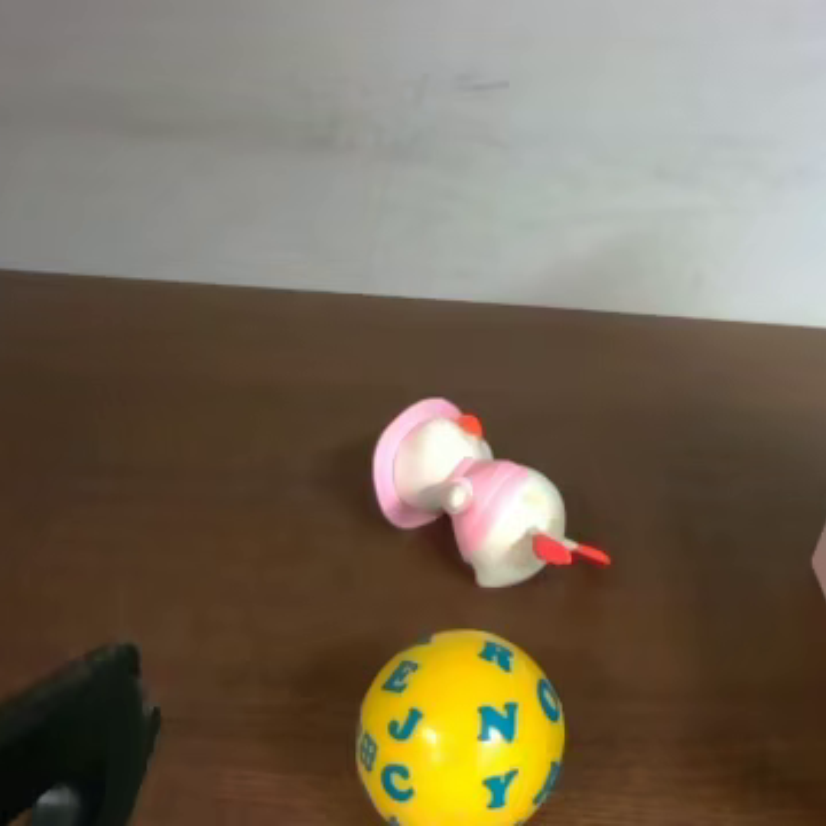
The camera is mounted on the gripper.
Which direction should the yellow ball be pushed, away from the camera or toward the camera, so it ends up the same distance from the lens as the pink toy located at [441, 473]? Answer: Away from the camera.
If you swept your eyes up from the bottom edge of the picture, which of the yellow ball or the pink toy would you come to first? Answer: The yellow ball.
